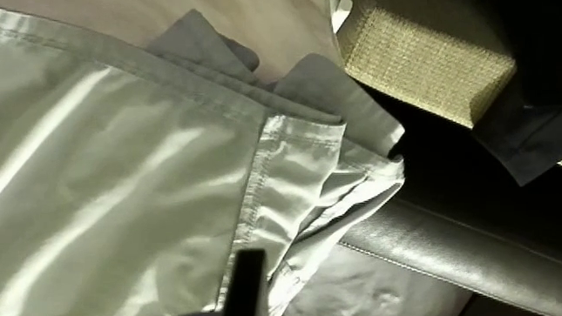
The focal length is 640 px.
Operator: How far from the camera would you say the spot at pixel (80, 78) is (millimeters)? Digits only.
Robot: 385
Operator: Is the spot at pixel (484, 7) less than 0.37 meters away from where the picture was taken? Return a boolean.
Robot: False
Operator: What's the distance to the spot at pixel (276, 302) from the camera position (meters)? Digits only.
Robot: 0.443
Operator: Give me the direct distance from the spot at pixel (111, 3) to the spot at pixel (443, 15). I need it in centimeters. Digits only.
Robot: 43.7
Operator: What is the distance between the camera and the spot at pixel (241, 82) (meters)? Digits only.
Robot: 0.388
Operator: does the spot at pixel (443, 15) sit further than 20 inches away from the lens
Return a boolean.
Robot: True
